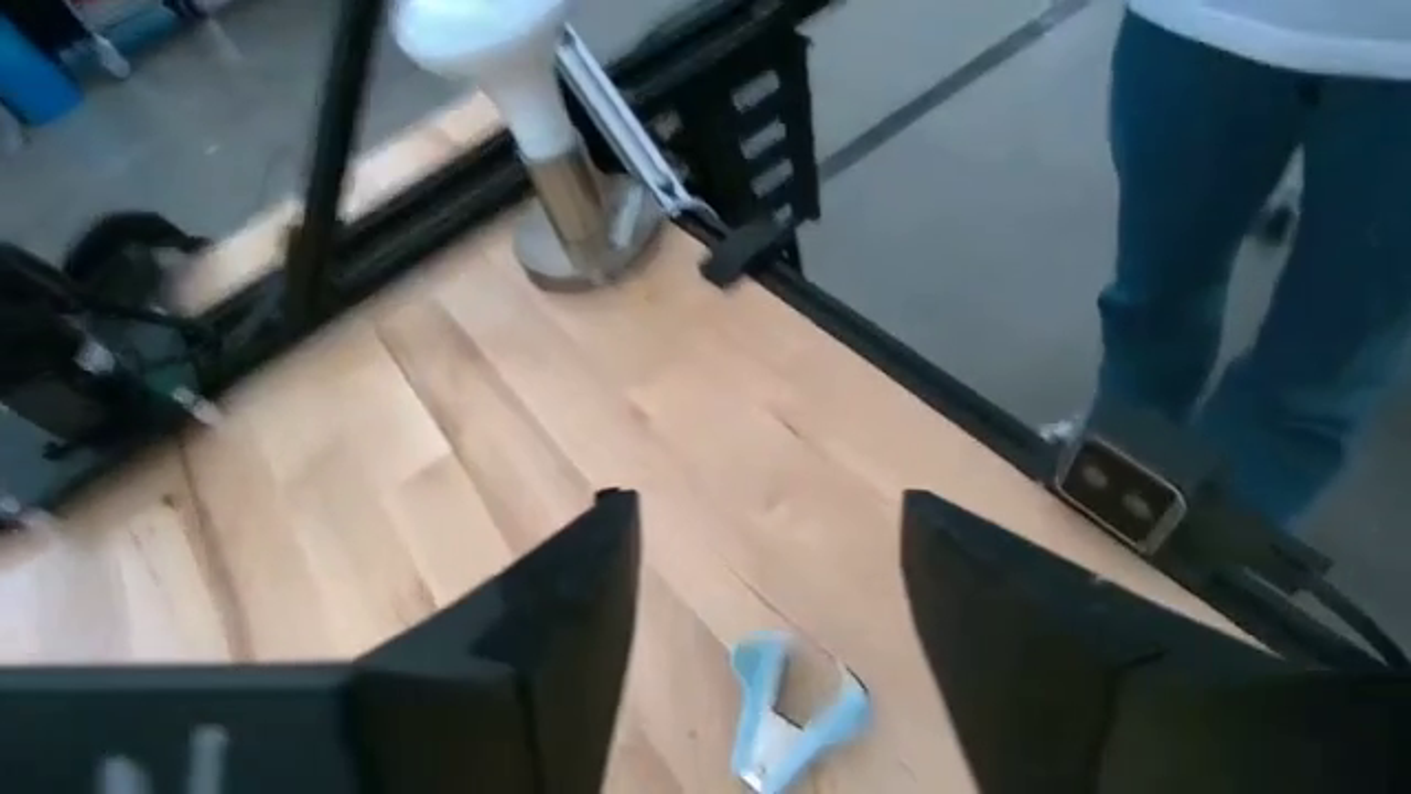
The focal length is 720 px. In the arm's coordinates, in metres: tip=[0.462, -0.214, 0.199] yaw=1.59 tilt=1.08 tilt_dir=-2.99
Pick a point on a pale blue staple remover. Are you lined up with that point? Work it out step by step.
Pale blue staple remover: at (785, 706)
Where the gripper would land if lowered straight down: below the picture
Gap right in the picture ≈ -0.028 m
Gap up in the picture ≈ 0.038 m
Picture right, in the arm's axes = (cos(yaw), sin(yaw)) = (cos(1.59), sin(1.59)) = (-0.019, 1.000)
Picture up, in the arm's axes = (-sin(yaw), cos(yaw)) = (-1.000, -0.019)
Move = gap right × picture right + gap up × picture up = -0.028 × (-0.019, 1.000) + 0.038 × (-1.000, -0.019) = (-0.037, -0.029) m
Goal = tip + move = (0.462, -0.214) + (-0.037, -0.029) = (0.425, -0.243) m
Length of the move = √((-0.037)² + (-0.029)²) = 0.047 m
Lined up (within 0.02 m)? 0.047 ≥ 0.02, so no
